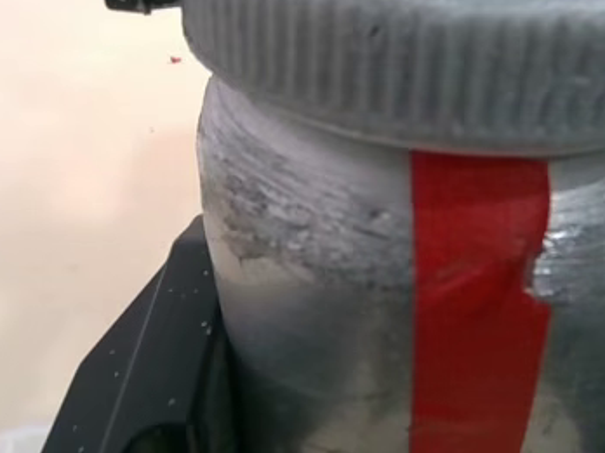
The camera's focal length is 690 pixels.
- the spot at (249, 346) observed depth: 63 millimetres
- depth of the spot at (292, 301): 57 millimetres
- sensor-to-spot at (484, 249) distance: 52 millimetres
